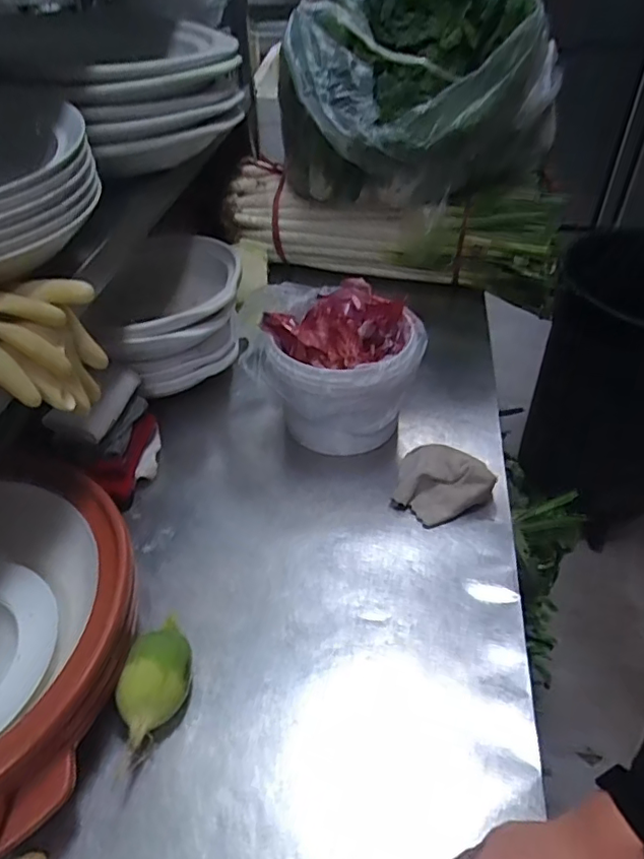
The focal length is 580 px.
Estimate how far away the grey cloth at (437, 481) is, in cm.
75.9
